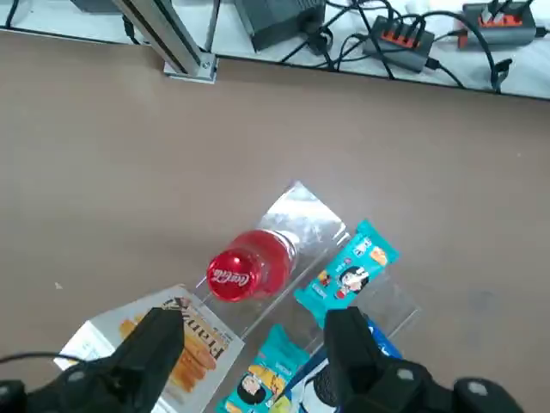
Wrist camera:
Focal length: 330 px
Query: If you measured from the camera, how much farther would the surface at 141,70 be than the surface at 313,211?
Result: 7.5 in
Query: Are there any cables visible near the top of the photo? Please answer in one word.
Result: Yes
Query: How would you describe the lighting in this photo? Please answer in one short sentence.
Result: The scene is brightly and fairly evenly lit.
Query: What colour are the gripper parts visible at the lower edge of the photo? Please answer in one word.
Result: Black
